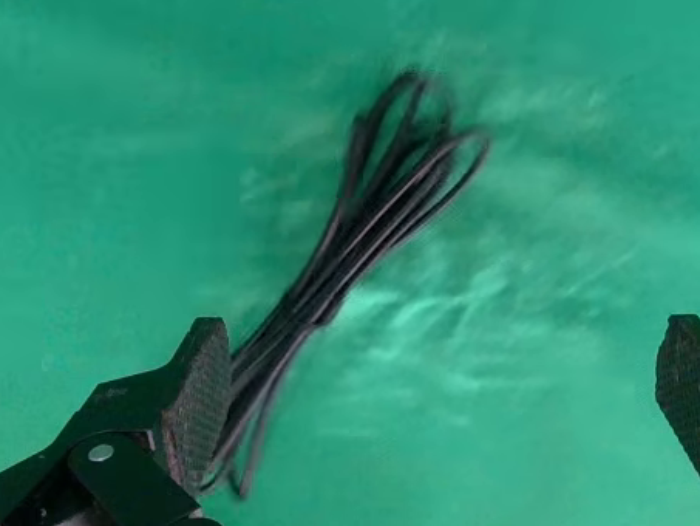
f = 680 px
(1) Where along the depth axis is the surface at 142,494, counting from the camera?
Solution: 0.09 metres.
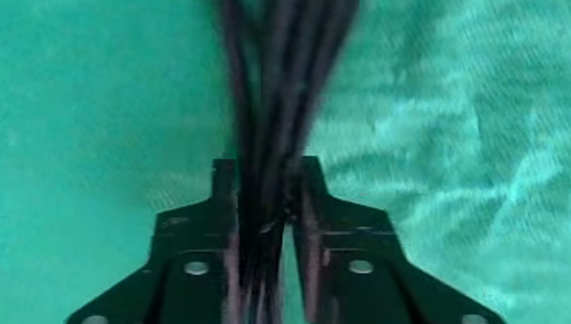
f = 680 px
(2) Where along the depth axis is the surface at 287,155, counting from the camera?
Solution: 0.15 metres.
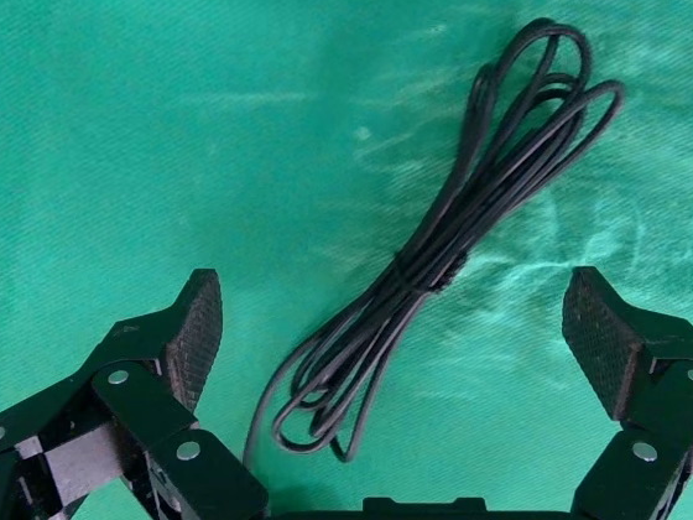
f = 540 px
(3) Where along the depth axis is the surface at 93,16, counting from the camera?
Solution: 0.16 metres.
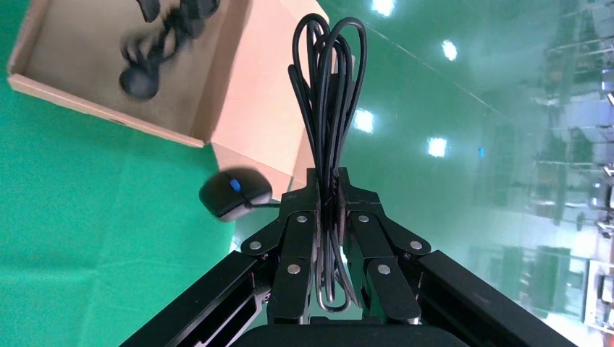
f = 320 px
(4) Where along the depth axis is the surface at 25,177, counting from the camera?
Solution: 0.31 metres.
